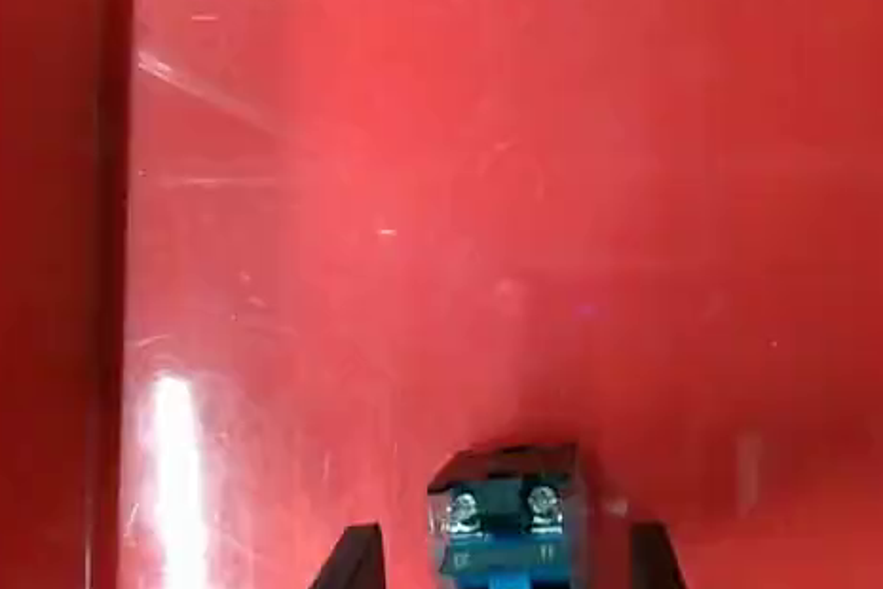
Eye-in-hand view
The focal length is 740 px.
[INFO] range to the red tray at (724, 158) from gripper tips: 101mm
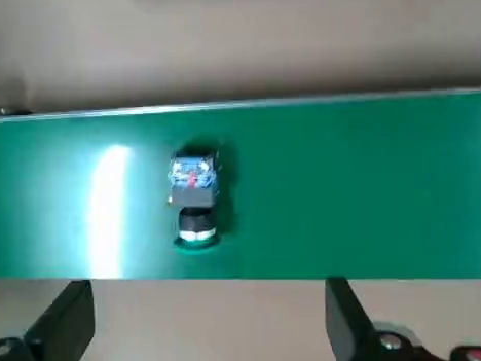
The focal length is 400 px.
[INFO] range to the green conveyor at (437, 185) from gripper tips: 222mm
